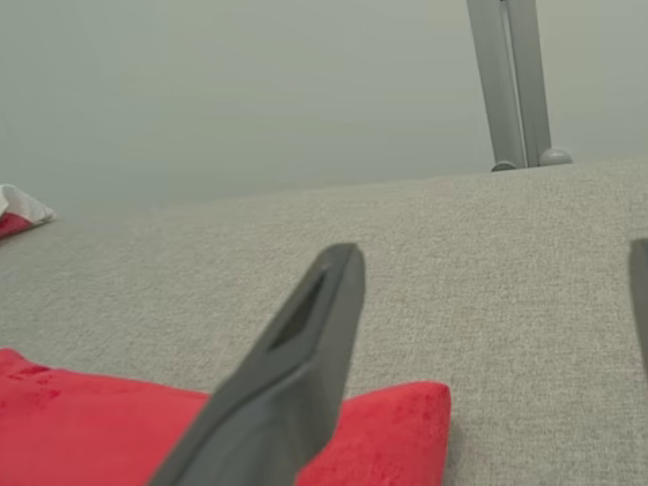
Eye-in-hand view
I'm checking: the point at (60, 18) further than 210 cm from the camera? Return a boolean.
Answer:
false
